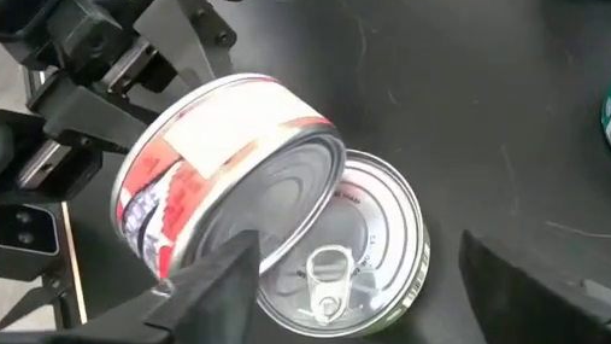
If this image had been mistakenly mirrored left-to-right, on which side of the green-labelled can @ (363, 275) would the red-and-white labelled can @ (219, 150) appear, left or right?
a) left b) right

b

In standard image coordinates, where y grows downward, which of the green-labelled can @ (363, 275) or the red-and-white labelled can @ (219, 150) has the larger y value?
a) the red-and-white labelled can b) the green-labelled can

b

A box must be placed so both the green-labelled can @ (363, 275) and the red-and-white labelled can @ (219, 150) are to its right in the image. Which one should it sit just beside, the green-labelled can @ (363, 275) or the red-and-white labelled can @ (219, 150)?
a) the green-labelled can b) the red-and-white labelled can

b

